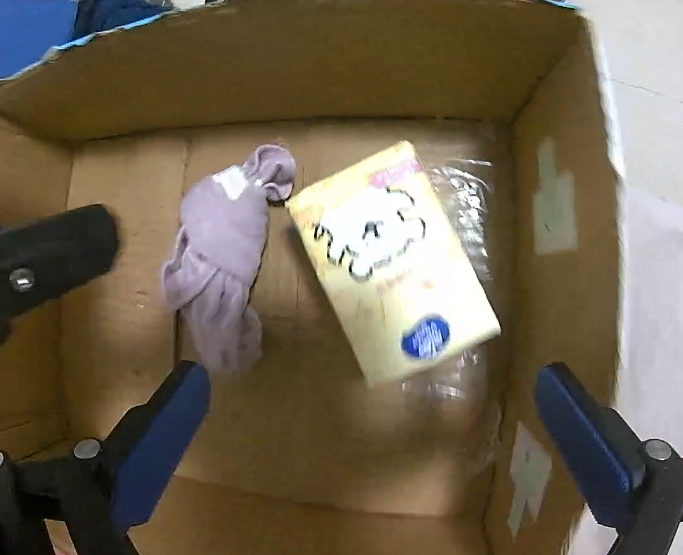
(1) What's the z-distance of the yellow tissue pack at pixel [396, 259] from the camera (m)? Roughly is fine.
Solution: roughly 0.14 metres
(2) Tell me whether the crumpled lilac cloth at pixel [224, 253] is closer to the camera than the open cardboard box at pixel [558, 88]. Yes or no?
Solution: no
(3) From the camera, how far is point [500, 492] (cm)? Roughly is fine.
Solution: roughly 17 centimetres
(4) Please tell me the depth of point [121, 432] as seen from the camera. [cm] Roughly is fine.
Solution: roughly 7 centimetres
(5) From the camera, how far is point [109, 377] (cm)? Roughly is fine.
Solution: roughly 23 centimetres
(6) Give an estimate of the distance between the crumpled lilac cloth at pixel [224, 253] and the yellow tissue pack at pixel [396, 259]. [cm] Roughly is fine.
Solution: roughly 8 centimetres
